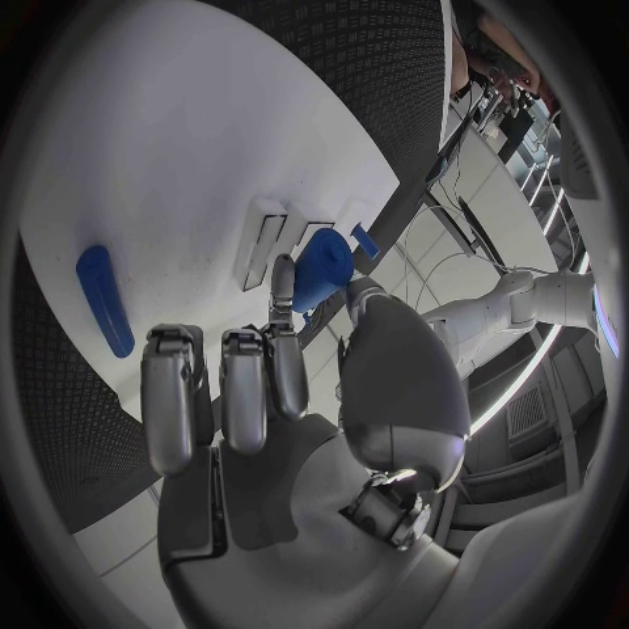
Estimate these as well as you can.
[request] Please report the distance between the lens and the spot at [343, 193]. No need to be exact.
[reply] 0.15m
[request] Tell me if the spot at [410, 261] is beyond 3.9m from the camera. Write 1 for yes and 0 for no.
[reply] 0
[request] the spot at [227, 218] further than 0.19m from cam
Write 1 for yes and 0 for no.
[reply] 0
